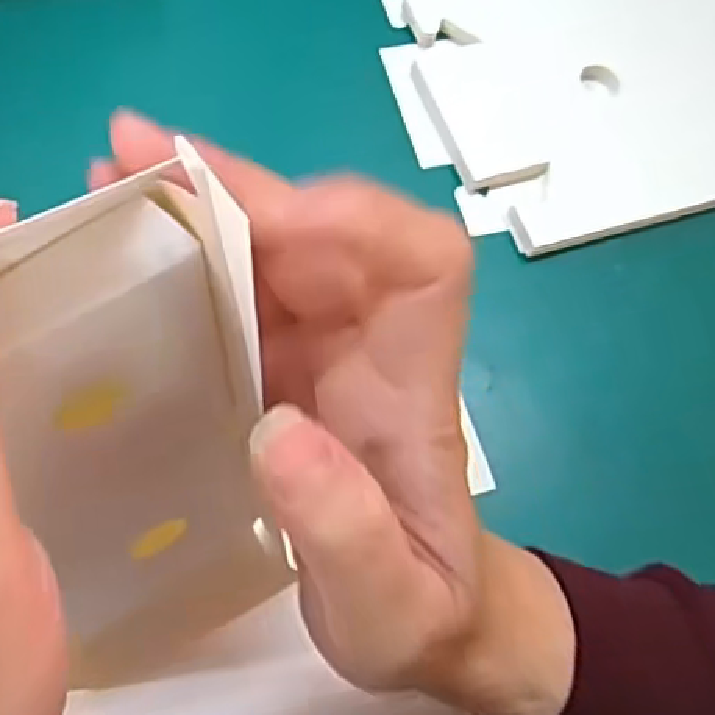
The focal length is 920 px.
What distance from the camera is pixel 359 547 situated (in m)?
0.19

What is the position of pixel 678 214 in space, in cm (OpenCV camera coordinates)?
(15.5, -7.4, 47.8)

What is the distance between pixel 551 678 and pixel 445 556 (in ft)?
0.22

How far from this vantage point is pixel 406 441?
0.20 m

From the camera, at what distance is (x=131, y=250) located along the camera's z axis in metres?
0.19

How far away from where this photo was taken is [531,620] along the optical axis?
26.2 cm

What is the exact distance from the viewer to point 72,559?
33.7cm

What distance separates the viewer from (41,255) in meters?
0.19

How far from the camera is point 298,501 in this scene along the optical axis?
18.4 centimetres

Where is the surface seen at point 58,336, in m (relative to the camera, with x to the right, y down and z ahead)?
(-0.060, -0.004, 0.180)

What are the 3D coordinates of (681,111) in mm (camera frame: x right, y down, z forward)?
(161, -127, 479)

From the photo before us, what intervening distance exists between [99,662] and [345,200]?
232mm

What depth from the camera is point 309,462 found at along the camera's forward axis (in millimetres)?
184

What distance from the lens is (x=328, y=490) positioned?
18.5 centimetres

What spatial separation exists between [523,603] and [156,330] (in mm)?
127
